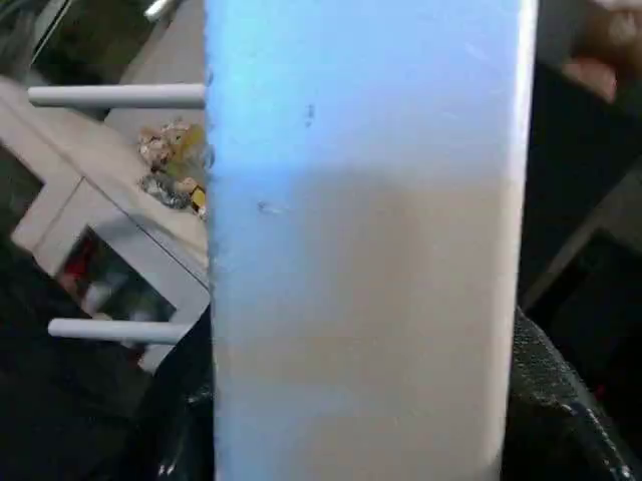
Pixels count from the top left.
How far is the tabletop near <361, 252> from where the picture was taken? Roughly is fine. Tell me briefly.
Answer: The z-distance from the camera to the tabletop near <361, 252> is 2 inches.
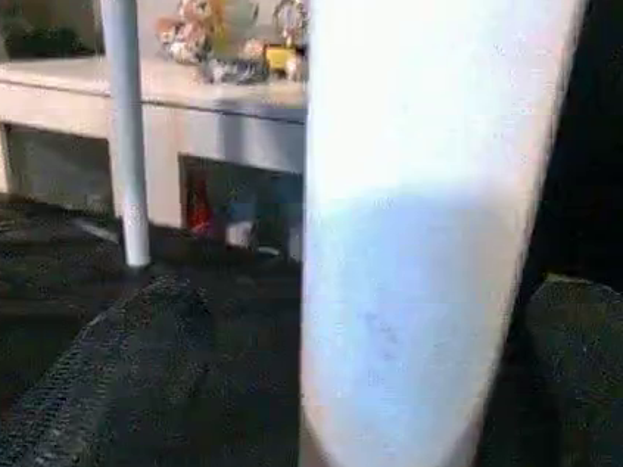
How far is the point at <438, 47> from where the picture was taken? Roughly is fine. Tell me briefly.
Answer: The z-distance from the camera to the point at <438, 47> is 3 inches.
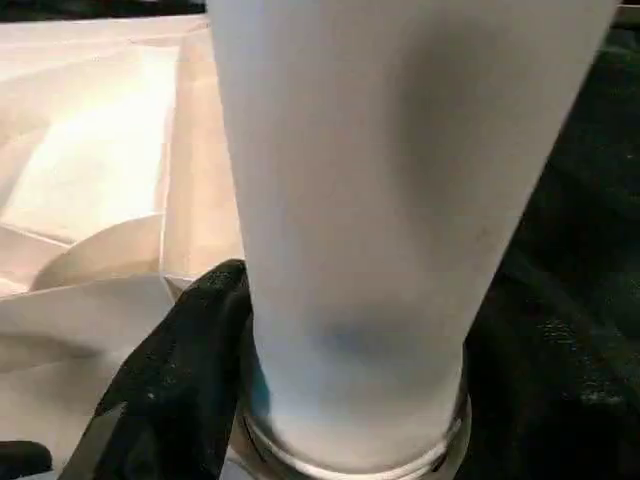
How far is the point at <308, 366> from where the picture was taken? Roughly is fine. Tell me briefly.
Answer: The z-distance from the camera to the point at <308, 366> is 3 inches.
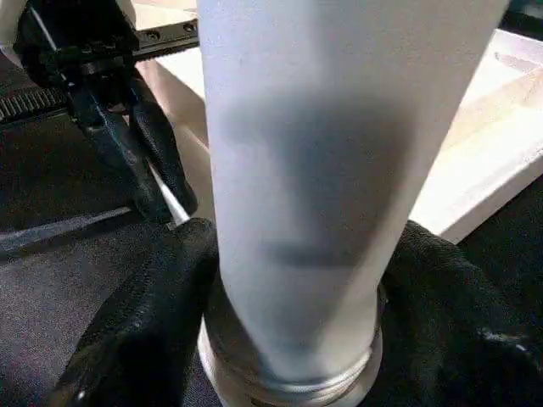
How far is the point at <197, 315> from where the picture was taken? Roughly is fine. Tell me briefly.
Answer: The z-distance from the camera to the point at <197, 315> is 3 inches.
